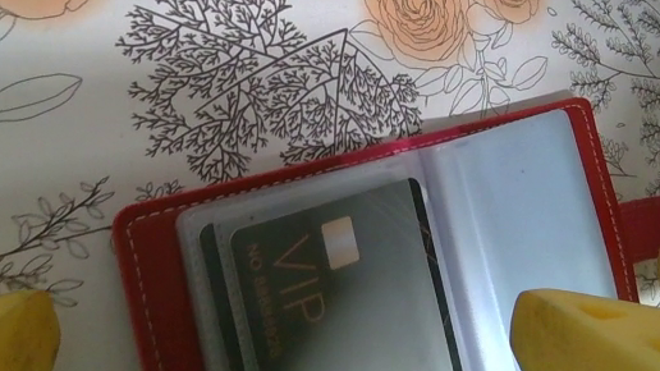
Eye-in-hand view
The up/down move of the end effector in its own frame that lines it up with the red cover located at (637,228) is 33 mm down.
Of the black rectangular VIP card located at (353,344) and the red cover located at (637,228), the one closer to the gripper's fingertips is the black rectangular VIP card.
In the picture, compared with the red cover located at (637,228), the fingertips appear lower.
